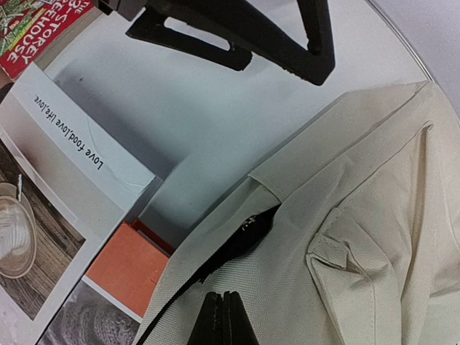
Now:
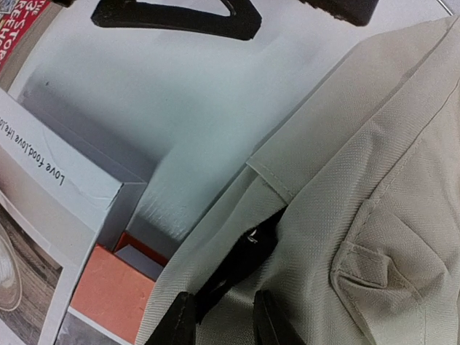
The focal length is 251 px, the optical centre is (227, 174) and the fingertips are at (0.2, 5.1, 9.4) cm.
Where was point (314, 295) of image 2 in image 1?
[292, 268]
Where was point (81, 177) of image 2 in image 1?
[120, 165]
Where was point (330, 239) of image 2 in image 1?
[308, 231]
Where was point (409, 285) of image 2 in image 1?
[362, 272]
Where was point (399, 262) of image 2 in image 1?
[355, 254]
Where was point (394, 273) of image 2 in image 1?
[351, 261]
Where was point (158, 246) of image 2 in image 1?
[163, 233]
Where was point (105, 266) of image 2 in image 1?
[128, 240]
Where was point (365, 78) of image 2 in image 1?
[343, 124]
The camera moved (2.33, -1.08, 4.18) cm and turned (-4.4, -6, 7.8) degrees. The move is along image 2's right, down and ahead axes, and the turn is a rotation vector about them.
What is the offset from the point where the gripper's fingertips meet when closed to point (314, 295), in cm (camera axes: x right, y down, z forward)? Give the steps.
Same point in image 1: (292, 268)
Lens distortion: too large to triangulate
Depth by eye ~ 8.2 cm
Right of the camera ~ 3.3 cm
Down from the camera ~ 4.5 cm
From the fingertips = (right, down, depth) - fingertips = (3.3, 4.5, 8.2) - (0.2, 5.1, 9.4) = (3.1, -0.6, -1.2) cm
If I closed now, would that point be between the fingertips? maybe
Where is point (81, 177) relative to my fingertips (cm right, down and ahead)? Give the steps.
Same point in image 1: (120, 165)
Lens distortion: too large to triangulate
Depth by eye ~ 12.1 cm
Right of the camera ~ -7.9 cm
Down from the camera ~ 0.1 cm
From the fingertips = (right, down, depth) - fingertips = (-7.9, 0.1, 12.1) - (0.2, 5.1, 9.4) = (-8.1, -5.0, 2.7) cm
If I closed now, would that point be between the fingertips? no
